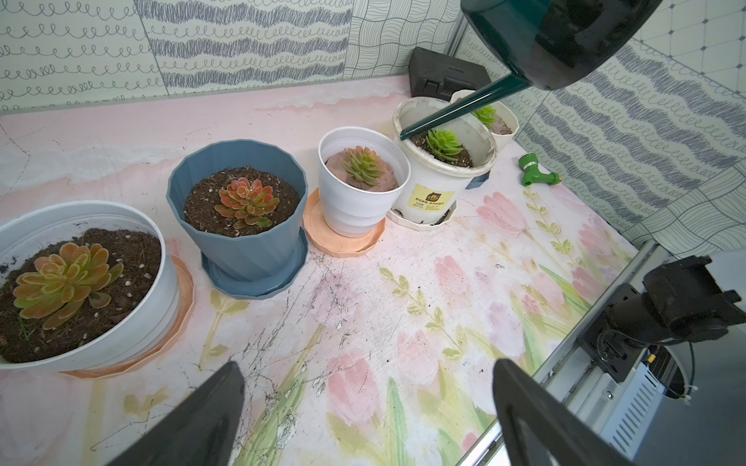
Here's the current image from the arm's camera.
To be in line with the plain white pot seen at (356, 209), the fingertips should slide 16 mm left.
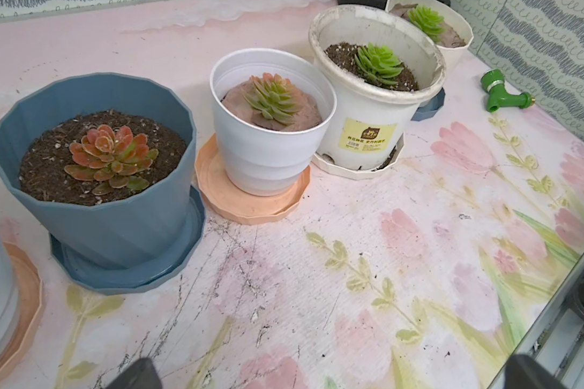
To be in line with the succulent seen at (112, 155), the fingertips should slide 178 mm left.
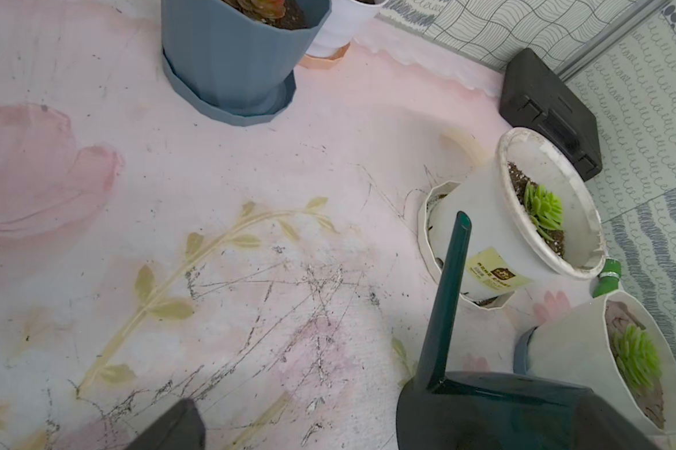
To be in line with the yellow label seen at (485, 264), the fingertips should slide 106 mm right.
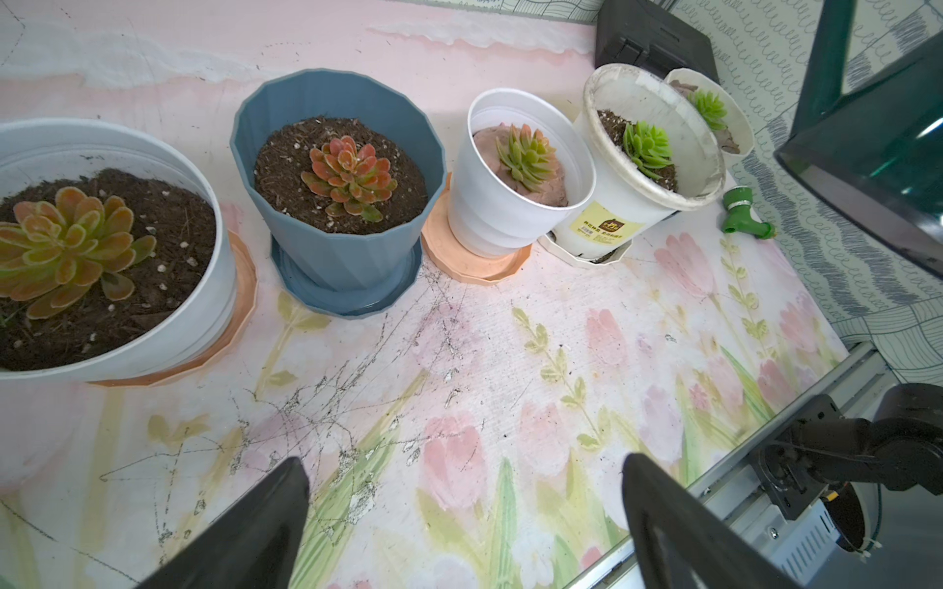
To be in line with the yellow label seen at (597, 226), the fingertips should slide 145 mm right.
